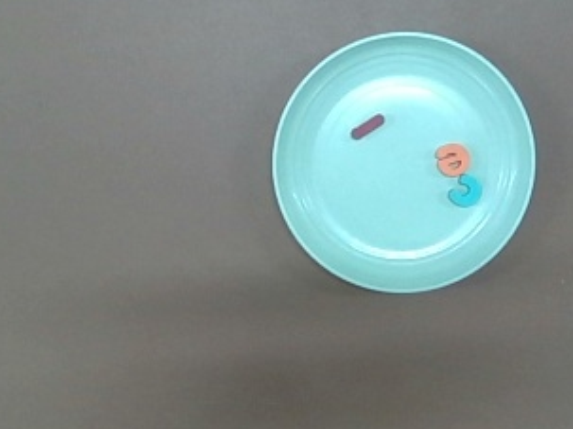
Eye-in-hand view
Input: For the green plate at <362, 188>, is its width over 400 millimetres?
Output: no
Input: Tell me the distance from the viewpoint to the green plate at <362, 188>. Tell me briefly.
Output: The depth of the green plate at <362, 188> is 573 millimetres.
